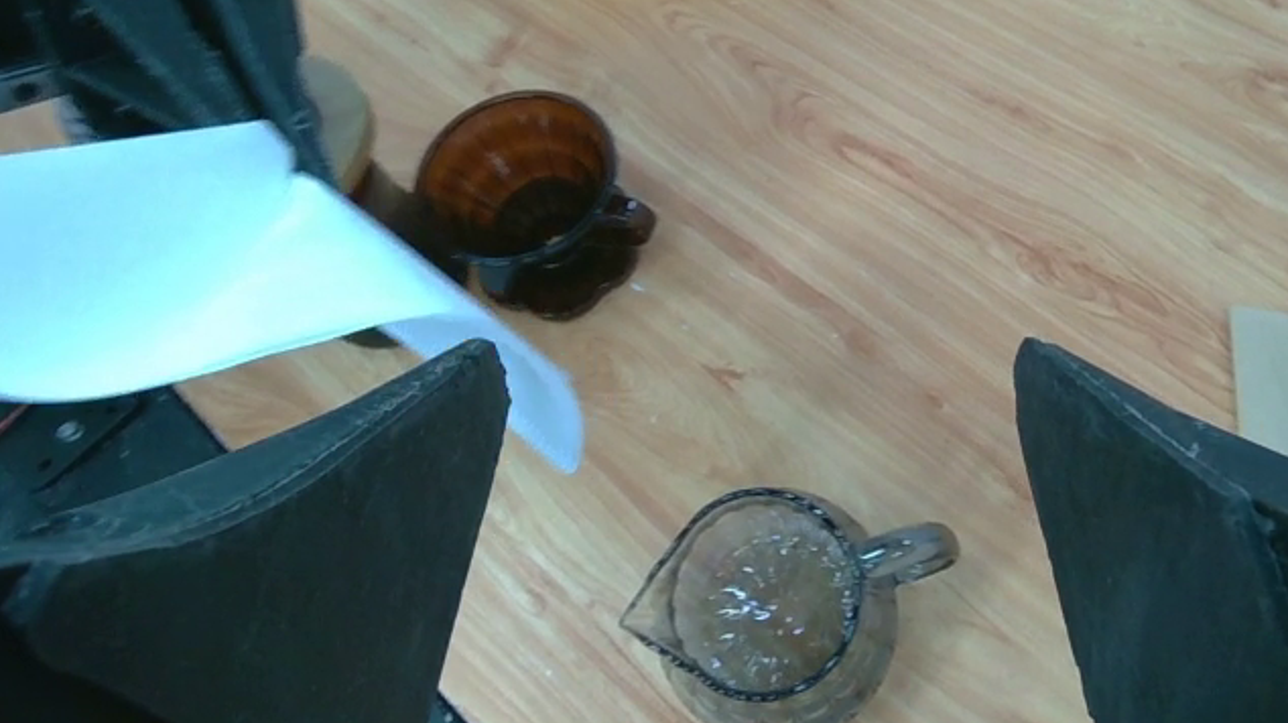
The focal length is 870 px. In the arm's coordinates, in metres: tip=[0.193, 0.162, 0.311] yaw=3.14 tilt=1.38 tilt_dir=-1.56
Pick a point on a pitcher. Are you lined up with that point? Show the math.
Pitcher: at (762, 612)
Where the gripper would land if lowered vertically: (788, 564)
Error right in the image ≈ -0.009 m
Error up in the image ≈ -0.017 m
Image right, in the arm's axes = (cos(yaw), sin(yaw)) = (cos(3.14), sin(3.14)) = (-1.000, 0.002)
Image up, in the arm's axes = (-sin(yaw), cos(yaw)) = (-0.002, -1.000)
Move = error right · image right + error up · image up = -0.009 · (-1.000, 0.002) + (-0.017) · (-0.002, -1.000) = (0.009, 0.017) m
Goal = tip + move = (0.193, 0.162) + (0.009, 0.017) = (0.202, 0.179) m
Distance to move = √(0.009² + 0.017²) = 0.019 m
Lined up (within 0.02 m)? 0.019 < 0.02, so yes
